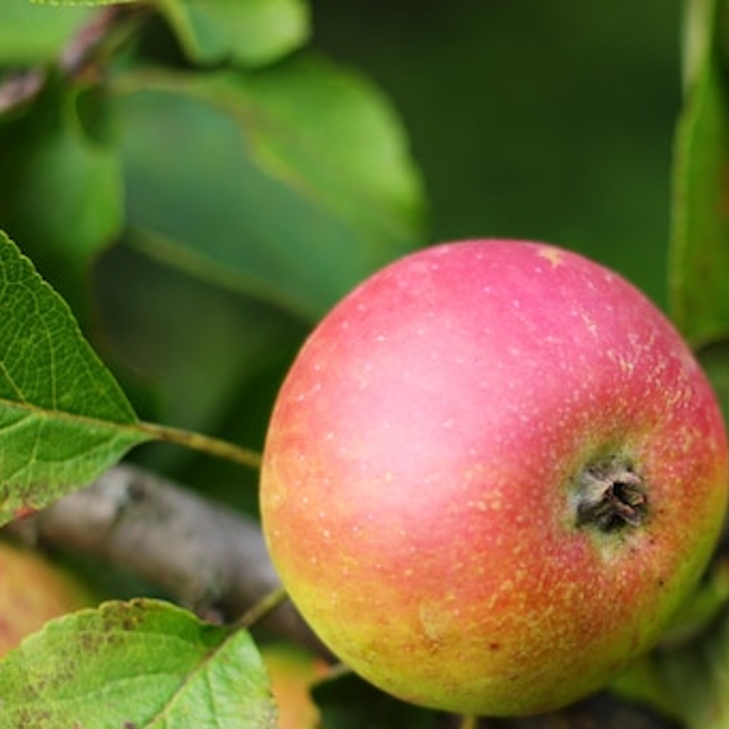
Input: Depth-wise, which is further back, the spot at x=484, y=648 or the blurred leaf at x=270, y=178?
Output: blurred leaf at x=270, y=178
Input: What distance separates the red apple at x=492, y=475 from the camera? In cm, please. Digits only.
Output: 33
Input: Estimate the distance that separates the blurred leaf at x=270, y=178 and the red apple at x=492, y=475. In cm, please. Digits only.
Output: 15
